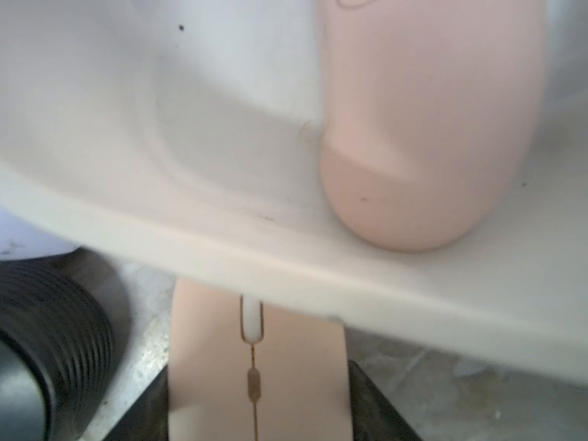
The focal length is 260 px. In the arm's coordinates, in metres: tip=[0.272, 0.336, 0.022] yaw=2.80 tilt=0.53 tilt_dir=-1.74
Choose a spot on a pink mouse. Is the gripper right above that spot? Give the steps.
Pink mouse: pixel (258, 380)
Going straight down, the gripper lands at: (262, 378)
Offset right in the image ~ 0.001 m
Offset up in the image ~ 0.009 m
Image right, in the arm's axes = (cos(yaw), sin(yaw)) = (cos(2.80), sin(2.80)) = (-0.942, 0.335)
Image up, in the arm's axes = (-sin(yaw), cos(yaw)) = (-0.335, -0.942)
Move = offset right * image right + offset up * image up = 0.001 * (-0.942, 0.335) + 0.009 * (-0.335, -0.942) = (-0.004, -0.008) m
Goal = tip + move = (0.272, 0.336) + (-0.004, -0.008) = (0.268, 0.328) m
Length of the move = sqrt((-0.004)**2 + (-0.008)**2) = 0.009 m
Lined up (within 0.02 m)? 0.009 < 0.02, so yes
